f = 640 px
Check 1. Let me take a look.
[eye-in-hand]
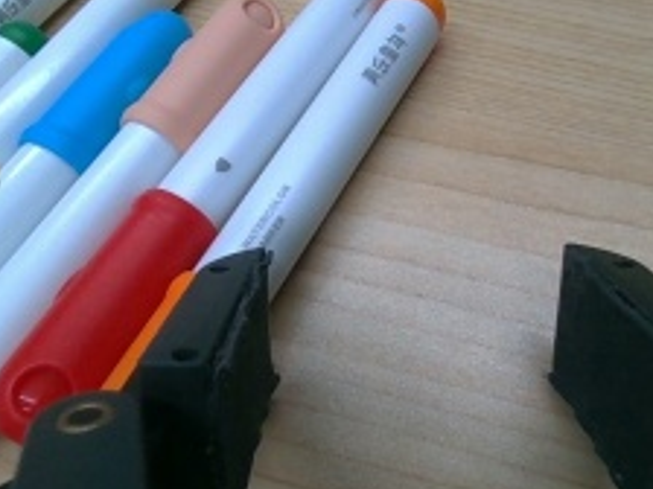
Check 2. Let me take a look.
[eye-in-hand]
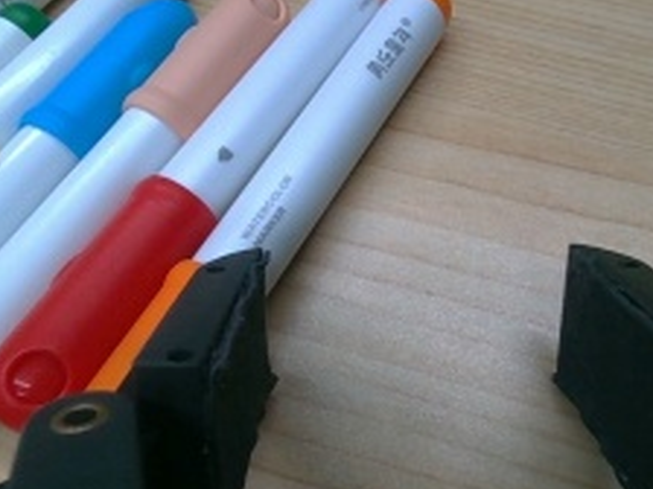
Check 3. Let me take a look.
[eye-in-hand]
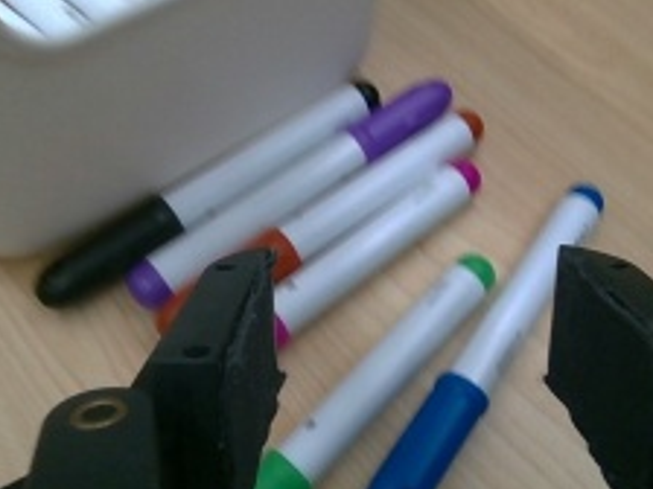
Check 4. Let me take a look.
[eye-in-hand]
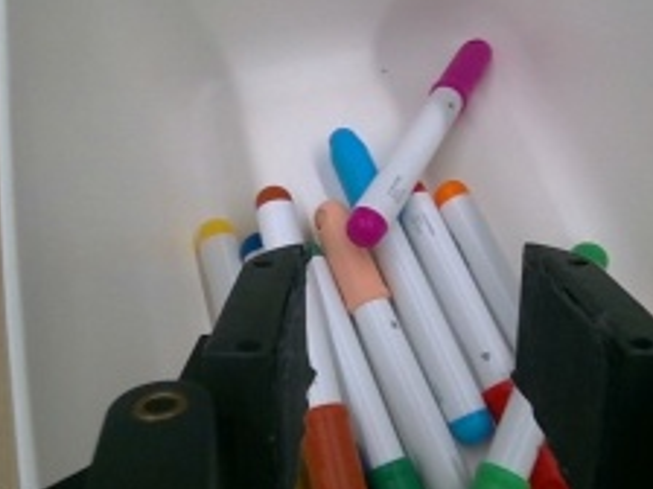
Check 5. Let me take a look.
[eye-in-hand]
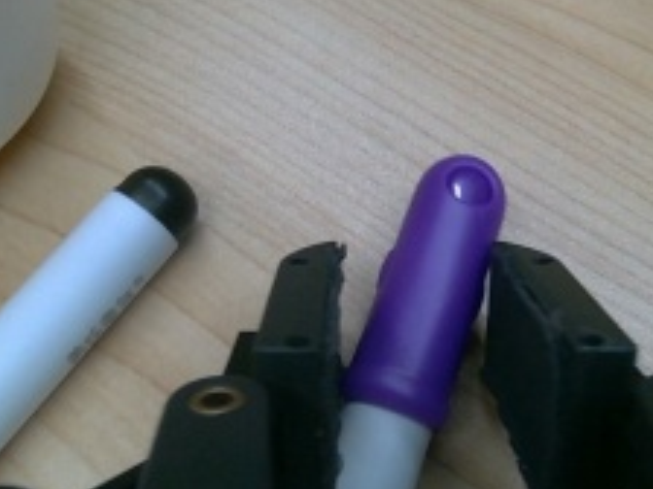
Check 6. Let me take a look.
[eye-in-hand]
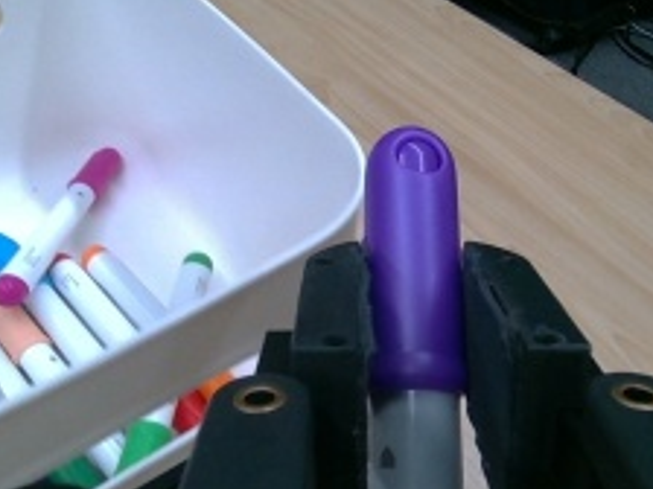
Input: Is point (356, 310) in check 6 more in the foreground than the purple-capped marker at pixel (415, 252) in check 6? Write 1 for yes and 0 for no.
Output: 1
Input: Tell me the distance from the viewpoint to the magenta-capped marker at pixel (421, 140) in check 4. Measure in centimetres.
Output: 25.1 centimeters or so.
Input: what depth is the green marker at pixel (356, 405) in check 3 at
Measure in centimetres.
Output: It's roughly 17.9 centimeters from the lens.
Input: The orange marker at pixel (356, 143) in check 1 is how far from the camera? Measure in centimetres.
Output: I'd say 12.9 centimeters.
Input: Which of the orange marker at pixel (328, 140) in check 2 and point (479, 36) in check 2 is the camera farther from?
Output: That's point (479, 36) in check 2.
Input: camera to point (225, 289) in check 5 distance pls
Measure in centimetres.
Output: The camera is 11.7 centimeters from point (225, 289) in check 5.
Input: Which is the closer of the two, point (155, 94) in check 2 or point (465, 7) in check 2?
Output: Point (155, 94) in check 2 is nearer.
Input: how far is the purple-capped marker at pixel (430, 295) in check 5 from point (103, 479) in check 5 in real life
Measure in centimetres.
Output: Approximately 6.2 centimeters.
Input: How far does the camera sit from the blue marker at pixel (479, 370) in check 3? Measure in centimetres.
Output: Looks like 18.5 centimeters.
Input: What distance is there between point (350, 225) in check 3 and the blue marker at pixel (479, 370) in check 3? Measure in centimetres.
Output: The distance is about 6.2 centimeters.
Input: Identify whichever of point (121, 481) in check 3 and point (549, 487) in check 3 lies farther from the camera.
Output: Point (549, 487) in check 3 is the farther one.
